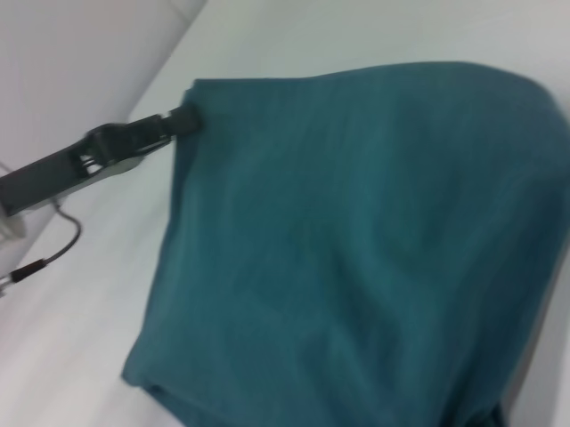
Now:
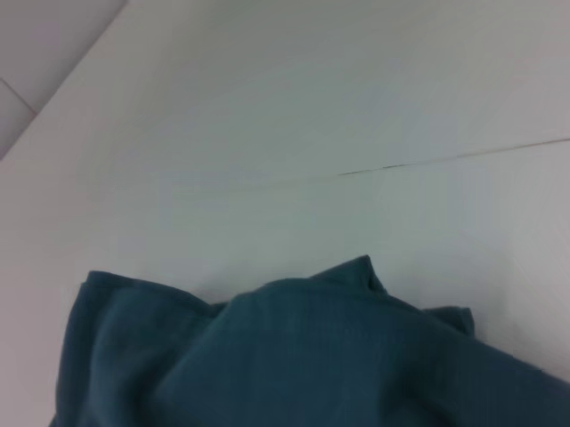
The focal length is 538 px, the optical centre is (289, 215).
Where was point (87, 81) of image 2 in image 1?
out of view
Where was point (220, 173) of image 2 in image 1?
[326, 51]
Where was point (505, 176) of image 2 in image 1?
[545, 23]
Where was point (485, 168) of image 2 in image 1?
[532, 19]
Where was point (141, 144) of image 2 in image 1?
[267, 37]
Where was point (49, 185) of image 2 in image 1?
[199, 78]
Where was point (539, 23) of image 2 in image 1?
out of view
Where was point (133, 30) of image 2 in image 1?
out of view
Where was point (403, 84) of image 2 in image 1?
out of view
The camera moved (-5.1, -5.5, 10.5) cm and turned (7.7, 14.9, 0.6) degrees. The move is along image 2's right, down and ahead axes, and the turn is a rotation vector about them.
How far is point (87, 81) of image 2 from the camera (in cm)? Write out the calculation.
Match in image 1: out of view, so can't triangulate
Depth ≈ 78.1 cm
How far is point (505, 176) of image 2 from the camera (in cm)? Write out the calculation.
Match in image 1: (545, 23)
Lens distortion: small
With the camera's turn undone = (545, 23) rotated by (-7.7, -14.9, -0.6) degrees = (382, 112)
Parallax in x = 382 − 505 = -123 px
Pixels from centre = 382 − 289 = 93 px
Depth = (focal length × move right − pixels from centre × move ahead) ÷ parallax = (538 × (-5.1) − 93 × 10.5) ÷ (-123) = (-2743.8 − 976.5) ÷ (-123) = -3720.3 ÷ (-123) = 30.2 cm
